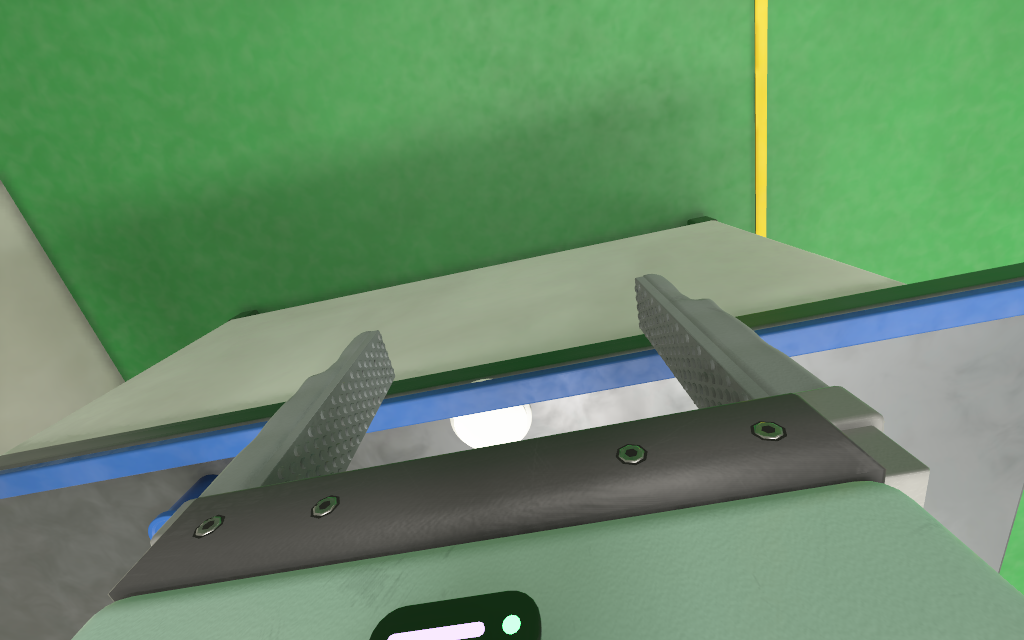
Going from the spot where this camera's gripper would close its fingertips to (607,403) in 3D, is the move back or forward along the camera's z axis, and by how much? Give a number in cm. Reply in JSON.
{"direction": "forward", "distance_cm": 32.7}

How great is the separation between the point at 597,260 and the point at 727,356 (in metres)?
0.976

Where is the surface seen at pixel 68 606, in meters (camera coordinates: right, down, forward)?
(-0.674, 0.435, 0.646)

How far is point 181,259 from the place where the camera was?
1.316m

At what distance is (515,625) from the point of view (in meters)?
0.044

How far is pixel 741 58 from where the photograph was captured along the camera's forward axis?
1117mm

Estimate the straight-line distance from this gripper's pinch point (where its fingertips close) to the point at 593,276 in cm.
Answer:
78.6

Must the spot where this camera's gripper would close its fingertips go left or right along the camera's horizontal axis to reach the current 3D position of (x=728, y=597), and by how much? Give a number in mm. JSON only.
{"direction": "right", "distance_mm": 23}

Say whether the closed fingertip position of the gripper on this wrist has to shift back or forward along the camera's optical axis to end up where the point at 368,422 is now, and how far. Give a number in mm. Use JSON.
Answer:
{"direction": "back", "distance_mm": 29}

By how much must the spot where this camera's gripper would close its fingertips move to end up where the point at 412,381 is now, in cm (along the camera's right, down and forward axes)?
(-12.4, 7.3, 34.9)

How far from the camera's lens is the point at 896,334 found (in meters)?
0.460

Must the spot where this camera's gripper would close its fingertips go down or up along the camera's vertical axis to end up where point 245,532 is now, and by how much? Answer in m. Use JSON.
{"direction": "down", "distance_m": 0.030}

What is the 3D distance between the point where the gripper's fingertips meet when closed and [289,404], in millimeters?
89

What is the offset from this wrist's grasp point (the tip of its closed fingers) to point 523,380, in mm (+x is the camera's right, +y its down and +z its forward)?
(14, 65, 297)

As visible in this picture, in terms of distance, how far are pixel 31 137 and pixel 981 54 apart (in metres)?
2.581

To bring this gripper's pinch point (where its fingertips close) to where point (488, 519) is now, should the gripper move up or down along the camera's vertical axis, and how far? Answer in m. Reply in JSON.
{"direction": "down", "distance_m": 0.024}

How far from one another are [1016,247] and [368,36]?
6.517 ft

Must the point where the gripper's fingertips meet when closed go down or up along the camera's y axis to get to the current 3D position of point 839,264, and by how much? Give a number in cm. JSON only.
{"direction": "up", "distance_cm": 9.8}

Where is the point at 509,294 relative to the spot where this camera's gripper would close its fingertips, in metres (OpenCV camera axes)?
(-0.005, -0.061, 0.765)

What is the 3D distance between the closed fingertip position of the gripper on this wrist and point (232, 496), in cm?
12.2
